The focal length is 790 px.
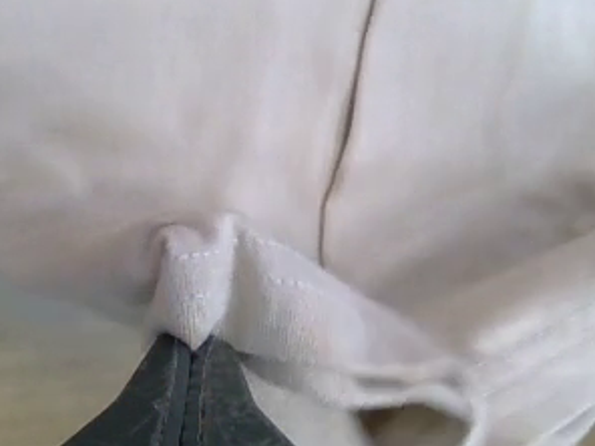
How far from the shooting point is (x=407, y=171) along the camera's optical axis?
25.4 cm

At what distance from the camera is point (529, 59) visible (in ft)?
0.901

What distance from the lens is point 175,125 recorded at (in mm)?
204

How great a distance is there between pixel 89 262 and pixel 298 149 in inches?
2.71

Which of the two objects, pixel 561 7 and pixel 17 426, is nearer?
pixel 17 426

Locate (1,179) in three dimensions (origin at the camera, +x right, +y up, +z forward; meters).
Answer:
(-0.070, 0.010, 0.181)

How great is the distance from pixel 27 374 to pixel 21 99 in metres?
0.071

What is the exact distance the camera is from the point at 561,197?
0.297 m

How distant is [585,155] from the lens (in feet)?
0.991

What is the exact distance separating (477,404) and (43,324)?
0.111 m

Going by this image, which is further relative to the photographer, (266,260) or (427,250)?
(427,250)

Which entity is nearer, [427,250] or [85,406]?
[85,406]

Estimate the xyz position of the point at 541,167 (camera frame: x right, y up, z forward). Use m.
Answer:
(0.086, 0.019, 0.291)

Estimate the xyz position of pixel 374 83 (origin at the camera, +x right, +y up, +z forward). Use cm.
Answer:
(2.2, 4.1, 23.8)

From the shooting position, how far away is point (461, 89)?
26.0cm

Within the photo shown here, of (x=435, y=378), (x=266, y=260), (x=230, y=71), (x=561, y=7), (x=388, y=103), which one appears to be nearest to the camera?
(x=266, y=260)

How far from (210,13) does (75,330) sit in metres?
0.089

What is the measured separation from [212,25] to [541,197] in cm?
14.7

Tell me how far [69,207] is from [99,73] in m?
0.034

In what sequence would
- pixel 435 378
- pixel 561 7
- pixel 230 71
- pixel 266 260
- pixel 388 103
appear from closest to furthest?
pixel 266 260, pixel 435 378, pixel 230 71, pixel 388 103, pixel 561 7

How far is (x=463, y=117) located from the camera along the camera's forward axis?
0.264 meters

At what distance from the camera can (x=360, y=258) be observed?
24.9 centimetres

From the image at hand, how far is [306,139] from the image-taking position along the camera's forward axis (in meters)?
0.229
